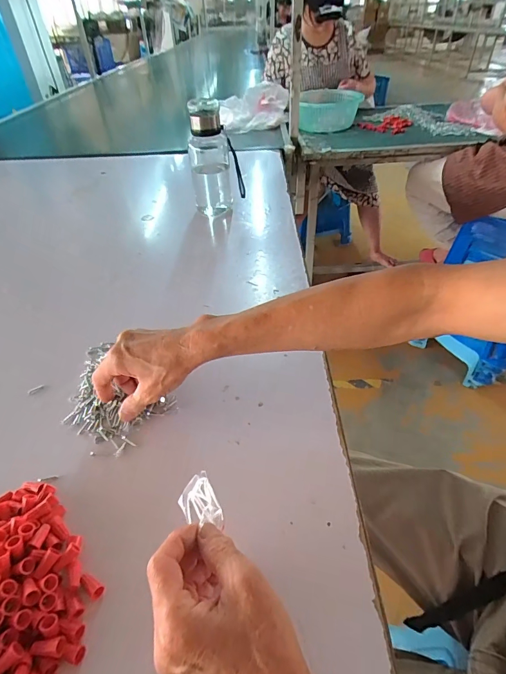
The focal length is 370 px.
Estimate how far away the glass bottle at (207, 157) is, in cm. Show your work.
Edge pixels: (207, 98), (213, 217)
Real span ≈ 26.4 cm
Span in pixels = √((213 - 207)² + (217 - 98)²) = 119 px
Depth = focal length × real span / span in pixels = 370 × 26.4 / 119 = 82.1 cm
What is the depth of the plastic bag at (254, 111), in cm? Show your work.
Edge pixels: (219, 107), (287, 107)
Real span ≈ 25.8 cm
Span in pixels = 287 - 219 = 68 px
Depth = focal length × real span / span in pixels = 370 × 25.8 / 68 = 140.4 cm
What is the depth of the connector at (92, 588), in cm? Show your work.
Edge pixels: (81, 575), (101, 596)
Real span ≈ 2.4 cm
Span in pixels = √((101 - 81)² + (596 - 575)²) = 29 px
Depth = focal length × real span / span in pixels = 370 × 2.4 / 29 = 30.6 cm
